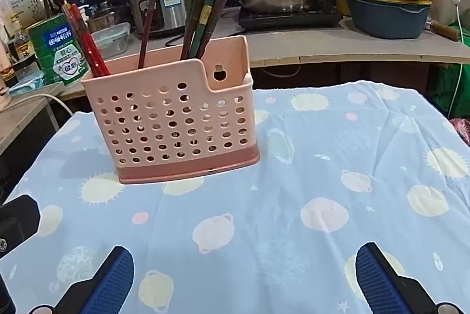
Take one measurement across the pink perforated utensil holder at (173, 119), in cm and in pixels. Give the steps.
Real size ≈ 16.0 cm
Edge pixels: (162, 48), (184, 177)
Size in pixels = sqrt((184 - 162)^2 + (177 - 48)^2) = 131 px
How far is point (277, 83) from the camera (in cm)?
68.9
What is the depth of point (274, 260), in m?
0.269
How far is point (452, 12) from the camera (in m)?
0.861
